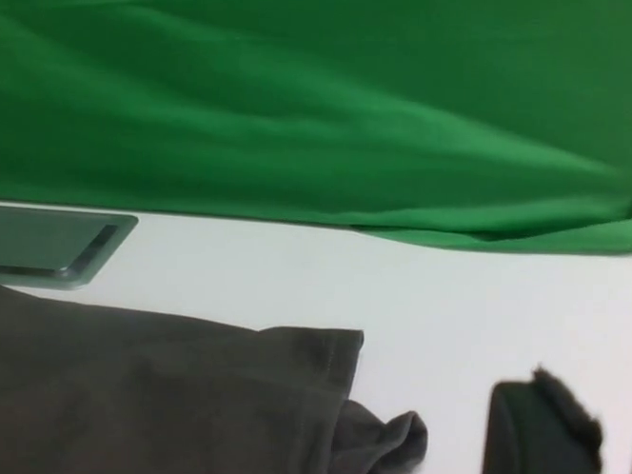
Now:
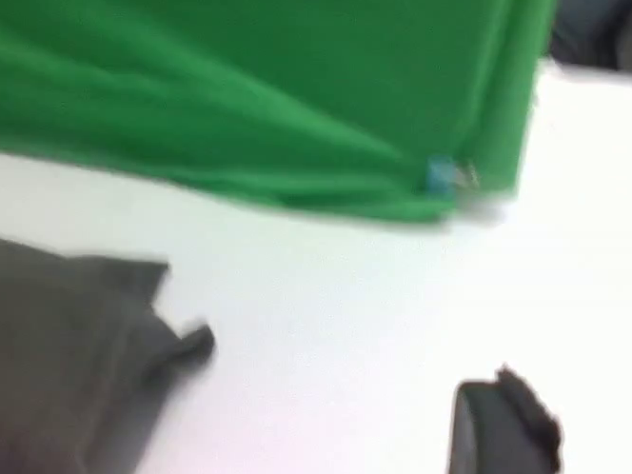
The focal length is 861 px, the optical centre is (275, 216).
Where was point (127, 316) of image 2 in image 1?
[328, 412]
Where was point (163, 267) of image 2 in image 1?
[356, 335]
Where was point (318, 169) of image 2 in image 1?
[512, 197]
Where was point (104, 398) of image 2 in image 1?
out of view
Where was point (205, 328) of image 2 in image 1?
[415, 416]
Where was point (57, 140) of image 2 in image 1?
[230, 196]
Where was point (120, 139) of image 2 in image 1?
[293, 188]
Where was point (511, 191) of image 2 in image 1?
out of view
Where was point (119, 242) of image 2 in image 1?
[306, 306]
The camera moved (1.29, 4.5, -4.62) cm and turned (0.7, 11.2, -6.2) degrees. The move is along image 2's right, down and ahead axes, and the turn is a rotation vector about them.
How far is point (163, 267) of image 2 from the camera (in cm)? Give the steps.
In image 1: (356, 335)
Lens distortion: small
Corrected for the turn = (356, 335) rotated by (-0.7, -11.2, 6.2) degrees = (173, 345)
Parallax in y = 345 - 267 = 78 px
Pixels from centre = 345 - 216 = 129 px
Depth = (focal length × move down - pixels from centre × move ahead) / parallax = (861 × 4.5 - 129 × (-4.62)) / 78 = (3874.5 - (-595.98)) / 78 = 4470.48 / 78 = 57.3 cm
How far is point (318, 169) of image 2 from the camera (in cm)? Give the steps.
In image 1: (512, 197)
Lens distortion: small
Corrected for the turn = (512, 197) rotated by (-0.7, -11.2, 6.2) degrees = (338, 224)
Parallax in y = 224 - 169 = 55 px
Pixels from centre = 224 - 216 = 8 px
Depth = (focal length × move down - pixels from centre × move ahead) / parallax = (861 × 4.5 - 8 × (-4.62)) / 55 = (3874.5 - (-36.96)) / 55 = 3911.46 / 55 = 71.1 cm
